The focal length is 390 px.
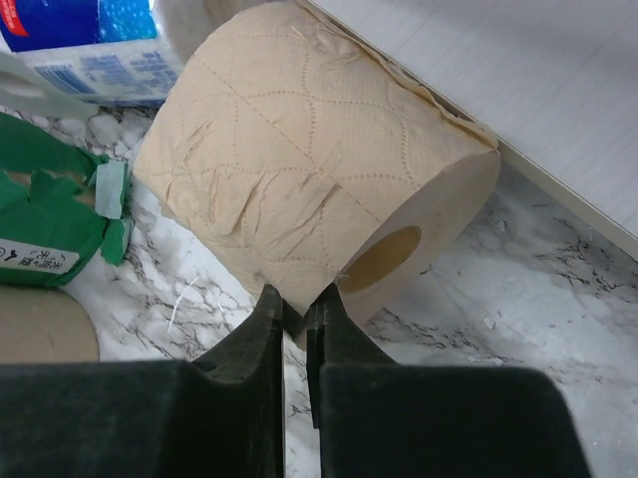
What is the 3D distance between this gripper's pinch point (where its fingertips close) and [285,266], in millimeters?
29

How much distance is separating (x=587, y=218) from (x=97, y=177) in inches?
11.00

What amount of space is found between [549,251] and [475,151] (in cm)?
10.0

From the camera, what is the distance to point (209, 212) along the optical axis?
134 mm

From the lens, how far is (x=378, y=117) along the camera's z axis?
121mm

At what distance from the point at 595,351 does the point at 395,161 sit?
0.14 meters

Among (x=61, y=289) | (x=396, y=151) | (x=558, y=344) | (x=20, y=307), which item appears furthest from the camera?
(x=61, y=289)

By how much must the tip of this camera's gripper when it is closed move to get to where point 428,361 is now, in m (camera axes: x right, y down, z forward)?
(0.061, 0.044, 0.050)

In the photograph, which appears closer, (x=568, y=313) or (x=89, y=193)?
(x=568, y=313)

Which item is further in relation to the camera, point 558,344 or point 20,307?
point 20,307

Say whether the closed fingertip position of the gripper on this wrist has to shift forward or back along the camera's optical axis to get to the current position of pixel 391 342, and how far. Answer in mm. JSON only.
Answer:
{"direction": "forward", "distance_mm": 58}

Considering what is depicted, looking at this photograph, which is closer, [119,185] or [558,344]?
[558,344]

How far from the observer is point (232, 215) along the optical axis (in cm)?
12.7

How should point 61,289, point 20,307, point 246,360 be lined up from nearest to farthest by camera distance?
point 246,360 → point 20,307 → point 61,289

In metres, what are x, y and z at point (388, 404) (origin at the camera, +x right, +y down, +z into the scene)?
(0.006, 0.013, 0.032)

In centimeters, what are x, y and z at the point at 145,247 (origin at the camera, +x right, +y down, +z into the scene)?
(-12.1, 0.5, 27.0)

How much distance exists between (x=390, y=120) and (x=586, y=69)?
0.257 feet

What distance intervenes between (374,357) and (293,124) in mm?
78

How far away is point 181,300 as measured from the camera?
0.25 meters

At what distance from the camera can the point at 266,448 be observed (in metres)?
0.07

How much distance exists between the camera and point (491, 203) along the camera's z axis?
0.20 metres

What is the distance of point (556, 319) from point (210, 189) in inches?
6.56

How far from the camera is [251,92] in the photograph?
132 millimetres

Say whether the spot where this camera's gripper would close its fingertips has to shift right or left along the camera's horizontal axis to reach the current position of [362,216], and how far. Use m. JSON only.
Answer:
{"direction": "right", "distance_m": 0.019}

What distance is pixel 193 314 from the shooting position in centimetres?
24.8

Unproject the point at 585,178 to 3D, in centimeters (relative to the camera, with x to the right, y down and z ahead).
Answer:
(9.0, -2.1, 13.2)

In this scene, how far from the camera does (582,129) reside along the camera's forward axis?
0.441 feet
